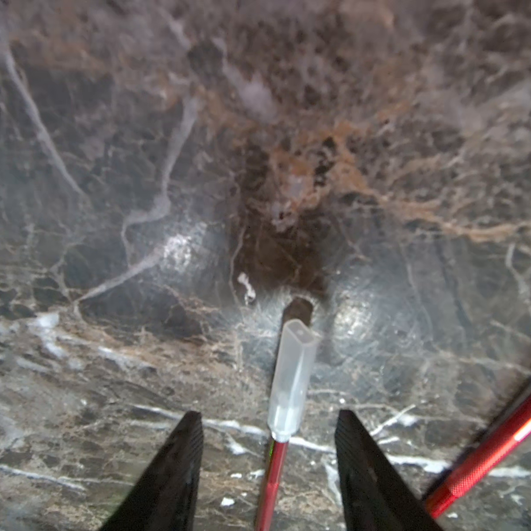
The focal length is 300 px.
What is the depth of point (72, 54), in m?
0.069
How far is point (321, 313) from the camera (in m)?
0.098
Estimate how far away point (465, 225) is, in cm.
8.3
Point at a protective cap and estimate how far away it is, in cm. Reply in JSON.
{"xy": [299, 341], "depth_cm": 9.2}
